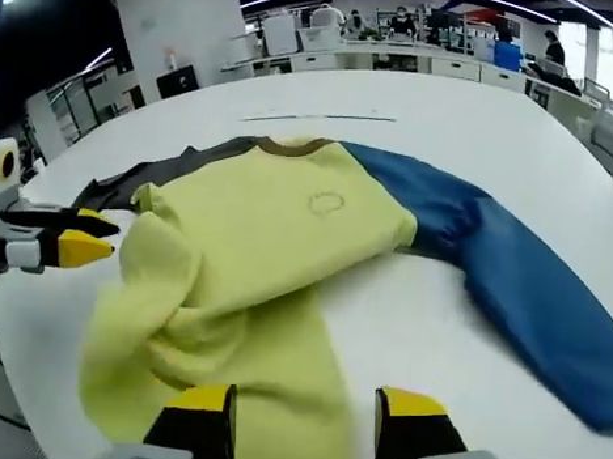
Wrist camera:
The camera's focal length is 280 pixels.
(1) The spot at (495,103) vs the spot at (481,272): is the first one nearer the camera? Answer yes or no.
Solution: No.
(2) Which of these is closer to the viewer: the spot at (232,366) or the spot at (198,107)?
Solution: The spot at (232,366).
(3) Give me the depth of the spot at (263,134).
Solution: 42.9 centimetres.
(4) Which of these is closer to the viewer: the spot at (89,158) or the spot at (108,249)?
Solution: The spot at (108,249).
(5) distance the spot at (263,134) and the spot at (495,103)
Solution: 57.6 centimetres.
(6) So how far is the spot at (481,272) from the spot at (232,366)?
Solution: 16.3 centimetres.
